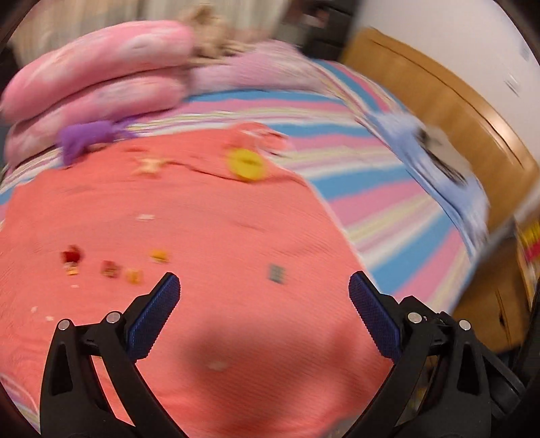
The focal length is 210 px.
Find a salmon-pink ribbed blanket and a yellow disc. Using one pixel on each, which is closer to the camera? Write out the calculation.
Salmon-pink ribbed blanket: pixel (252, 356), depth ≈ 22.9 cm
Yellow disc: pixel (246, 163), depth ≈ 40.9 cm
Depths: 22.9 < 40.9
Closer: salmon-pink ribbed blanket
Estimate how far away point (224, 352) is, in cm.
22.6
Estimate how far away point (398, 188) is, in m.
0.543
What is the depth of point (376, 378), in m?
0.218
